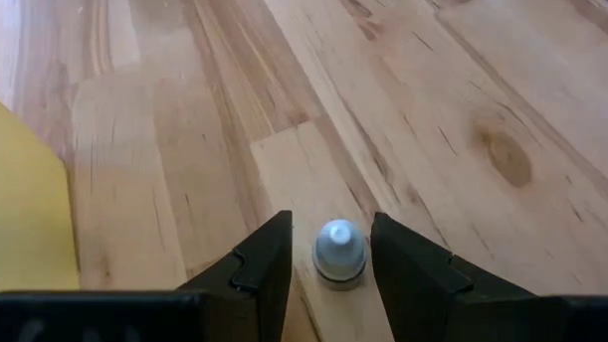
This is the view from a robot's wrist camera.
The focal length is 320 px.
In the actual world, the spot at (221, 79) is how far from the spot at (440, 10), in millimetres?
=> 143
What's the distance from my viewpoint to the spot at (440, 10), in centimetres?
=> 20.1
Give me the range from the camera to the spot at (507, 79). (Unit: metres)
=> 0.175
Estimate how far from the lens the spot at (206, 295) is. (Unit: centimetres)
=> 3.6
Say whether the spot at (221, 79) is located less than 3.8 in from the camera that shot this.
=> No
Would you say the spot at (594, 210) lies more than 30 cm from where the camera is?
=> No
